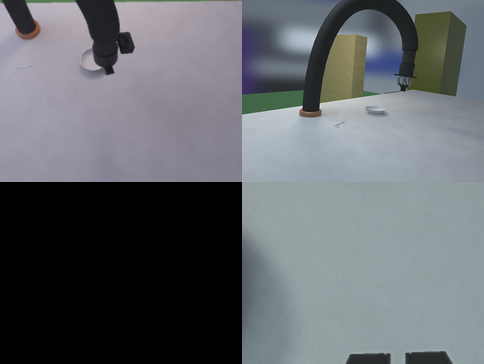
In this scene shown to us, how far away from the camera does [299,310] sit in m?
0.234

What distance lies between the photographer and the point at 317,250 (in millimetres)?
226

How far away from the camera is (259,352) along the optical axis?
0.241m

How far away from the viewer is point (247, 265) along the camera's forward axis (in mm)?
231

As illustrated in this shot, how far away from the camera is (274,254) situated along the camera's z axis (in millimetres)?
229

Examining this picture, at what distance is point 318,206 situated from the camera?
22.1cm

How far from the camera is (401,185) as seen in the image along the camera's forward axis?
0.216m

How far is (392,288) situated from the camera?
0.749 feet
